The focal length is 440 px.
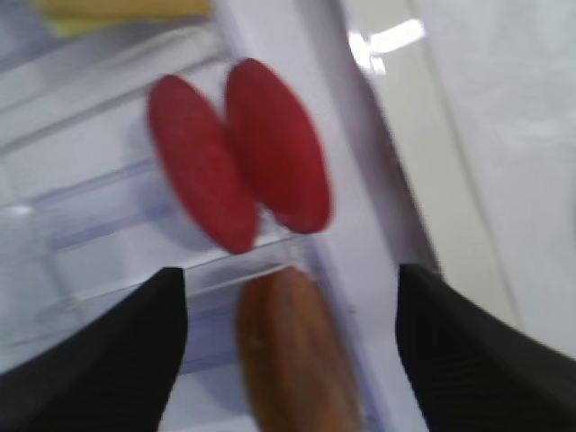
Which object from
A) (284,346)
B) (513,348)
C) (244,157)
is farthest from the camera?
(244,157)

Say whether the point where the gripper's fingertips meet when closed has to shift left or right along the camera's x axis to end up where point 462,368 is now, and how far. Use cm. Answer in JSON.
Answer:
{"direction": "right", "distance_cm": 3.1}

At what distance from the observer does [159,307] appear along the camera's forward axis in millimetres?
99

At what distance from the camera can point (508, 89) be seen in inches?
8.49

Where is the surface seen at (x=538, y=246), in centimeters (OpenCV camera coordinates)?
(12.9, 2.6, 22.9)

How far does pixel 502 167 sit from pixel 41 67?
0.843 ft

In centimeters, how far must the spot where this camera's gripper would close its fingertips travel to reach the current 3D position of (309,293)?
10.7

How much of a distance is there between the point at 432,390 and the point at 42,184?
25.9cm

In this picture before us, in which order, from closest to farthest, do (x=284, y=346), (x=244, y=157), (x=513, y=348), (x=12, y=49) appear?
(x=513, y=348), (x=284, y=346), (x=244, y=157), (x=12, y=49)

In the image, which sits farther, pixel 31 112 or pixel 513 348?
pixel 31 112

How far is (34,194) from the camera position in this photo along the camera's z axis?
27.6cm

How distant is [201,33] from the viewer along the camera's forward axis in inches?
9.26

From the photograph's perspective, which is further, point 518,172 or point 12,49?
point 12,49

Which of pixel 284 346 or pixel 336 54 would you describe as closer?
pixel 284 346

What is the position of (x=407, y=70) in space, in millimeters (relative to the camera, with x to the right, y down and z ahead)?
(59, -62, 221)

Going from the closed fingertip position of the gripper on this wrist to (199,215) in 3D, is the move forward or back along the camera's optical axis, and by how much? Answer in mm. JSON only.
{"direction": "forward", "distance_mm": 54}

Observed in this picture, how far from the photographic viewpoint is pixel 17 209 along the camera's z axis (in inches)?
11.07

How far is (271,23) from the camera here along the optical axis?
228mm

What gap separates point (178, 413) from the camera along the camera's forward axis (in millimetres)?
297

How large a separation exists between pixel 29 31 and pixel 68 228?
11.6 cm

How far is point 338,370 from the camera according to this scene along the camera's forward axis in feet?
0.722

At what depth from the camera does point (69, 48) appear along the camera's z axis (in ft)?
0.812

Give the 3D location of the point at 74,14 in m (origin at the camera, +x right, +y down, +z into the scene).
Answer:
(-0.079, -0.067, 0.164)

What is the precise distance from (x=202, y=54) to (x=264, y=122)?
0.268 feet

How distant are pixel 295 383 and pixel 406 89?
0.148m

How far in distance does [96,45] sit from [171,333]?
0.196 m

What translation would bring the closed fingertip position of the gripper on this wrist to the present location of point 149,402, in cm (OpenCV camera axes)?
(-3.0, 1.6, -2.7)
